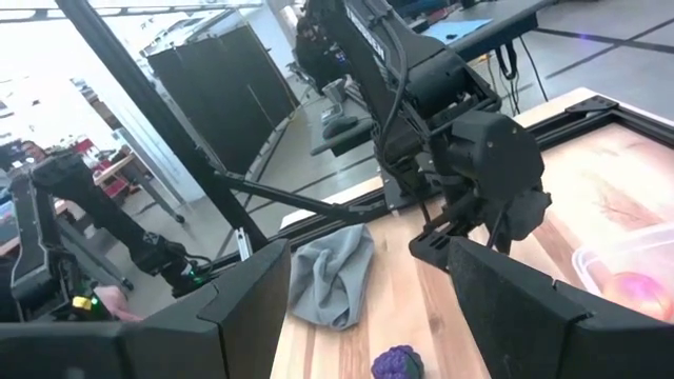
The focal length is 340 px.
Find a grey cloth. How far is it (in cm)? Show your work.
Pixel: (331, 261)
Endpoints: (318, 325), (337, 231)
Span in pixels = sqrt((337 - 318)**2 + (325 - 231)**2) = 96 px
True span ~ 16.1 cm
Depth = focal length * true span / span in pixels = 340 * 16.1 / 96 = 57.0 cm
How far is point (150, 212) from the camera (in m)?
4.70
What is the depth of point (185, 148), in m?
0.65
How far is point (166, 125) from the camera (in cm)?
62.8
